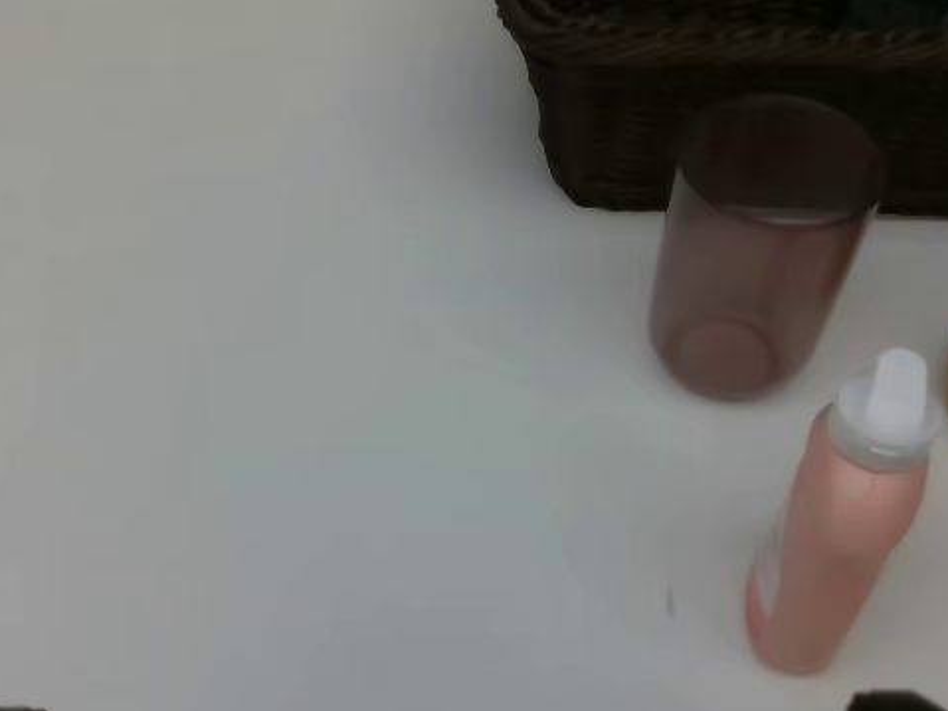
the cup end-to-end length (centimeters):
11
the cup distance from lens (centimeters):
39
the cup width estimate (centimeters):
6
